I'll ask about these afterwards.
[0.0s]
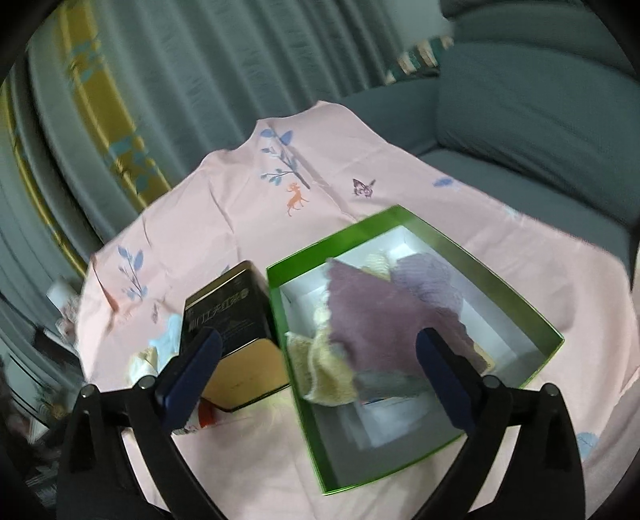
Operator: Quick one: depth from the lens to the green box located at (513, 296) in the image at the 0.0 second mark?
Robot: 6.4 inches
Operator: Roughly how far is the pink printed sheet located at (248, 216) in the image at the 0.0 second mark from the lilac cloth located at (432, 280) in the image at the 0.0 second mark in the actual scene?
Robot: 19.2 inches
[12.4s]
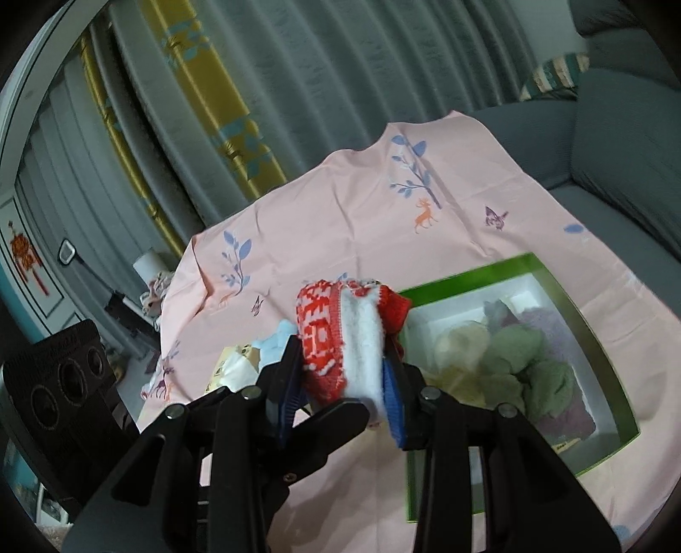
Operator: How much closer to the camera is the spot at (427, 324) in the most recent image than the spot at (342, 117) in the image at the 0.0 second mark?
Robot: 9.1 inches
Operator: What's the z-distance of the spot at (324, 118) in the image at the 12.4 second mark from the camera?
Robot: 36.6 inches
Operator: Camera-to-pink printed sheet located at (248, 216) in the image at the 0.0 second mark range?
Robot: 23.7 inches
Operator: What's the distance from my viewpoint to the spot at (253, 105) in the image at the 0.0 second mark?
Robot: 35.3 inches
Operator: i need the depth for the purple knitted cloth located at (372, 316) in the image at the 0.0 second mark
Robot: 7.1 inches
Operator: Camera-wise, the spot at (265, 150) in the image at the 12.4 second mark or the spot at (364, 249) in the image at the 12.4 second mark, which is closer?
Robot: the spot at (364, 249) in the image at the 12.4 second mark
